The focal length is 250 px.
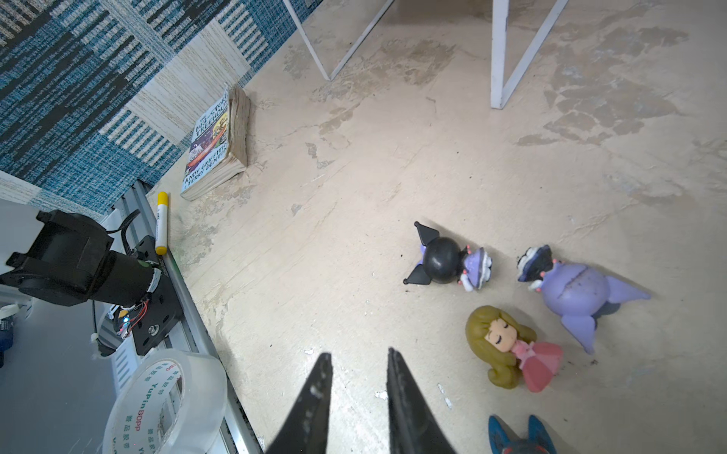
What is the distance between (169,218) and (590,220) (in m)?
0.59

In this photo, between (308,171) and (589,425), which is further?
(308,171)

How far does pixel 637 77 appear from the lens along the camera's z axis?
23.9 centimetres

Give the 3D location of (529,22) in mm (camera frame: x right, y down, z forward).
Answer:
(213, -236, 321)

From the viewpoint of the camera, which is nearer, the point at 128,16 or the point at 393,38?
the point at 393,38

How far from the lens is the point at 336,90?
1.395 ft

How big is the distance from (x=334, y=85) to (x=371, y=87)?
7.9cm

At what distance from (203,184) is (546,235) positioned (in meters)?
0.48

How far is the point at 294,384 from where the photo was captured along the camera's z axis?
24.3 centimetres

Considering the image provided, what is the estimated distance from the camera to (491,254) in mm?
224

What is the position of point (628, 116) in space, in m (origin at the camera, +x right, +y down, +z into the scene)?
(0.240, -0.089, 0.228)

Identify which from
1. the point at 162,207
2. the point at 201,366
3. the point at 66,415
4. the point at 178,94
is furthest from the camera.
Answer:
the point at 178,94

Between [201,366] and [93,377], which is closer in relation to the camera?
[201,366]

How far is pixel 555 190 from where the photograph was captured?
0.23m

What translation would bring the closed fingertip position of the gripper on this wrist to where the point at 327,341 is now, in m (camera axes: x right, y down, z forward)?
(-0.030, 0.057, 0.154)

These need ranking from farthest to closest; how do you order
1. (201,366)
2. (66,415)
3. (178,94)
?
1. (178,94)
2. (66,415)
3. (201,366)

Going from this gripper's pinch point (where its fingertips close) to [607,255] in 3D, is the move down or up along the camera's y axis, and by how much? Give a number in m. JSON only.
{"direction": "up", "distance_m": 0.028}

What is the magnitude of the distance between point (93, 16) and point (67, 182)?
297 mm

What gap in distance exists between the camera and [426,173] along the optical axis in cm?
28.5

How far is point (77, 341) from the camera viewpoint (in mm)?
403

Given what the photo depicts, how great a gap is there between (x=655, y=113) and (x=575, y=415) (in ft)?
0.80

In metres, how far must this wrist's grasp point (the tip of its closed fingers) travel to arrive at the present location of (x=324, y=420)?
0.02

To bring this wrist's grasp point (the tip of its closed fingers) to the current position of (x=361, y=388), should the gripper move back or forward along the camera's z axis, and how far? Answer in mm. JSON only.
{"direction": "forward", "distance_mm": 125}

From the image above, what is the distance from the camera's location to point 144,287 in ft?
1.19

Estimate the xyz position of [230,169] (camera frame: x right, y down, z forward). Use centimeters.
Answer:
(-21.1, -8.3, 42.0)

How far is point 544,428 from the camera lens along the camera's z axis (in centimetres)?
16.6

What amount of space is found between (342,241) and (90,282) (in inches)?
11.58
